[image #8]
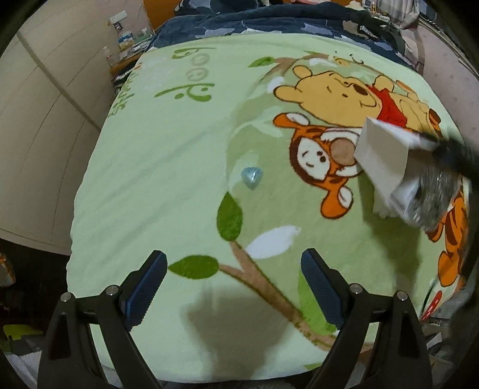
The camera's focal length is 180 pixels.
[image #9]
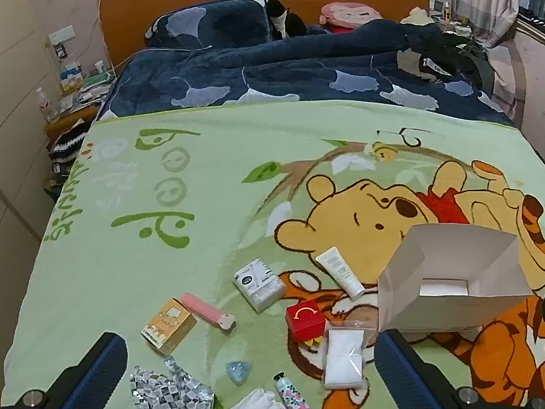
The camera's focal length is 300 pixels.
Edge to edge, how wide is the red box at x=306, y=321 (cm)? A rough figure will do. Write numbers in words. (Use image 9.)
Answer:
Six centimetres
